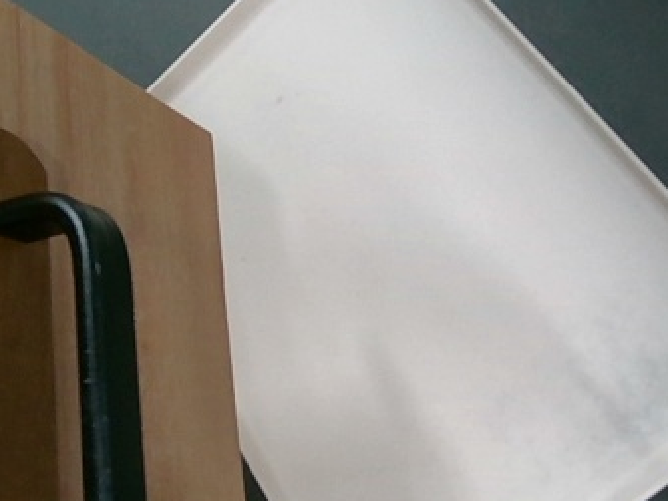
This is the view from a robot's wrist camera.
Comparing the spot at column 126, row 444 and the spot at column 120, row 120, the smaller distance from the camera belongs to the spot at column 126, row 444.
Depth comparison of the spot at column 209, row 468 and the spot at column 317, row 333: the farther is the spot at column 317, row 333.
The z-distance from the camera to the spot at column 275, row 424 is 44 cm.
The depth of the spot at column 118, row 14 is 56 cm.
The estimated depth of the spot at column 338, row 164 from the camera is 46 cm.
